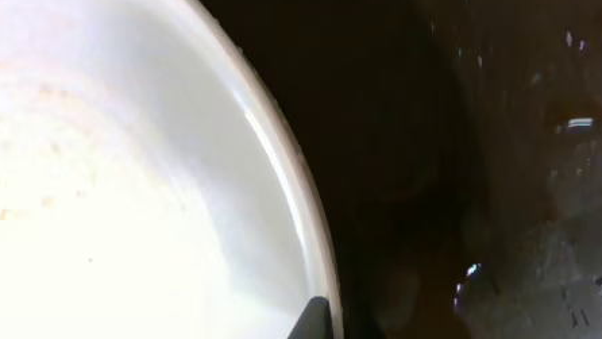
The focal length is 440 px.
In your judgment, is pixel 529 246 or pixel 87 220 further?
pixel 87 220

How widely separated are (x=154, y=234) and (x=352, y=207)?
0.056m

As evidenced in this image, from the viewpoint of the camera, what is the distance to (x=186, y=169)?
113mm

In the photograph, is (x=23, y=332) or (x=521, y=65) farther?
(x=23, y=332)

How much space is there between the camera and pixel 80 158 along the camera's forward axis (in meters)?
0.123

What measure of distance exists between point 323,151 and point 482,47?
0.039 m

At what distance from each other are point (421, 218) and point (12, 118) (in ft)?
0.376

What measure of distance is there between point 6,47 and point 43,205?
44 mm

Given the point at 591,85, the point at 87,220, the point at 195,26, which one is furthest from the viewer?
the point at 87,220

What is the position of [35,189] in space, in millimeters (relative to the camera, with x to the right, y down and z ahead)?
(-75, 6, 131)

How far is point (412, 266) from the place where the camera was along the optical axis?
0.312ft

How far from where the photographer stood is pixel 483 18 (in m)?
0.079

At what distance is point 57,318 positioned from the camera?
13.8 cm

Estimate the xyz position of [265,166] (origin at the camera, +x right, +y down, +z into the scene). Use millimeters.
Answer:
(-8, -1, 104)

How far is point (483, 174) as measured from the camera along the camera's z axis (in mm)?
85

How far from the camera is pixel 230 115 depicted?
104 mm

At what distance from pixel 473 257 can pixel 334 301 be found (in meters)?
0.031

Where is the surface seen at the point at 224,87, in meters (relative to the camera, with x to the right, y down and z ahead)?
(-0.017, -0.019, 0.103)

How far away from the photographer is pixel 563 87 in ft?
0.250

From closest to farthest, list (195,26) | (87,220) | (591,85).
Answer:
(591,85) < (195,26) < (87,220)

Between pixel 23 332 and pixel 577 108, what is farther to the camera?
pixel 23 332

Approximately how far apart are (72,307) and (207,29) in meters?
0.093

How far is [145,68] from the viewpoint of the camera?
0.110 metres
